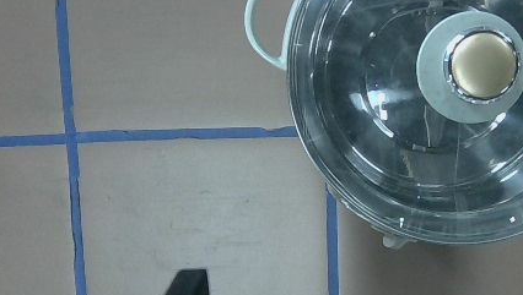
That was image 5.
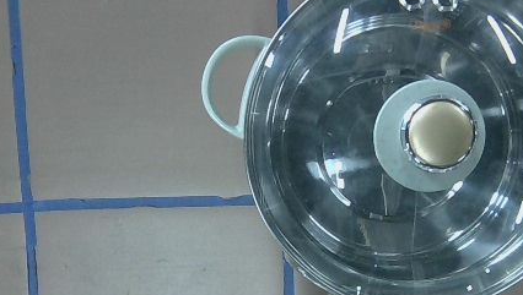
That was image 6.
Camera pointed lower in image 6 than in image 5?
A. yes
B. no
B

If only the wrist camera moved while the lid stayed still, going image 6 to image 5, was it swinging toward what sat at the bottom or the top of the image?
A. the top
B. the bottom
B

